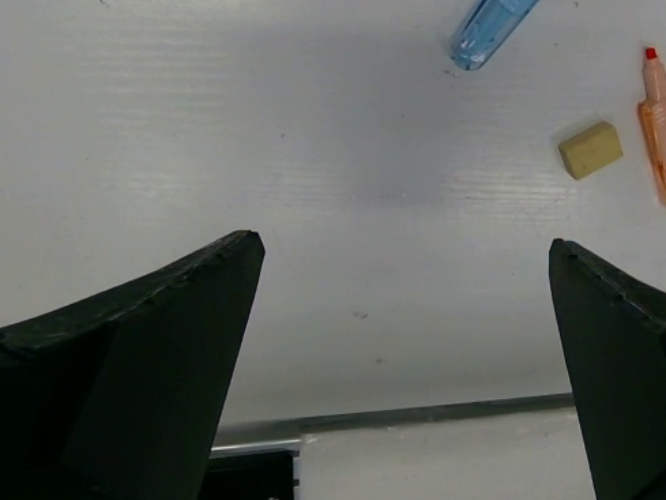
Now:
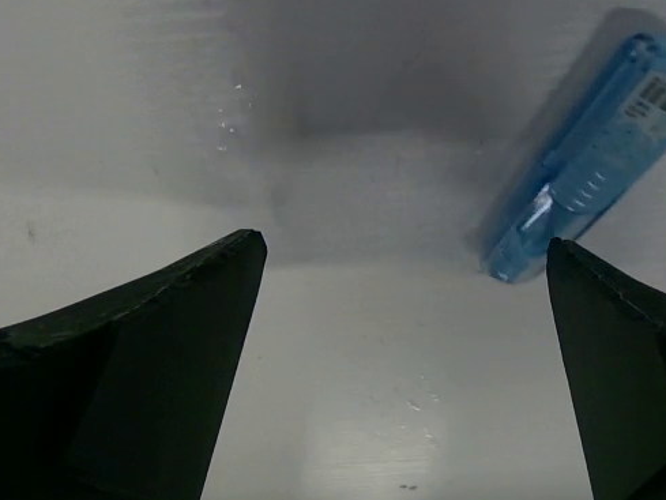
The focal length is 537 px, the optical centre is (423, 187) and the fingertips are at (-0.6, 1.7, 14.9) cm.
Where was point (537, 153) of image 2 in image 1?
out of view
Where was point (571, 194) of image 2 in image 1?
out of view
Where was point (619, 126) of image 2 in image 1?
out of view
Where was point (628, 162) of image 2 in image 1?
out of view
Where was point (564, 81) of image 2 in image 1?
out of view
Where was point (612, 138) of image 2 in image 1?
out of view
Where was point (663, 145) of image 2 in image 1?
out of view
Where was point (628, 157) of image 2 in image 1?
out of view
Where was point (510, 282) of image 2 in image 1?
[470, 68]
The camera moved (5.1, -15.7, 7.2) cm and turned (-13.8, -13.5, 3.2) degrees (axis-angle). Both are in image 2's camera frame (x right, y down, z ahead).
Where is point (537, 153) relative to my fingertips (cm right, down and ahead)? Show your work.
Same point in image 1: out of view, so can't triangulate
Depth by eye ≈ 15.1 cm
Right of the camera = (x − centre x) × depth ÷ focal length = (537 − 423) × 15.1 ÷ 537 = 3.2 cm
Down from the camera = (y − centre y) × depth ÷ focal length = (153 − 187) × 15.1 ÷ 537 = -1.0 cm
Offset = (right, down, depth) − fingertips = (3.2, -1.0, 15.1) − (-0.6, 1.7, 14.9) = (3.8, -2.7, 0.2) cm
Between the fingers? no
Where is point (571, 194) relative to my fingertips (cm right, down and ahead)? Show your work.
Same point in image 1: out of view, so can't triangulate
Depth by eye ≈ 14.5 cm
Right of the camera = (x − centre x) × depth ÷ focal length = (571 − 423) × 14.5 ÷ 537 = 4.0 cm
Down from the camera = (y − centre y) × depth ÷ focal length = (194 − 187) × 14.5 ÷ 537 = 0.2 cm
Offset = (right, down, depth) − fingertips = (4.0, 0.2, 14.5) − (-0.6, 1.7, 14.9) = (4.6, -1.5, -0.4) cm
Between the fingers? maybe
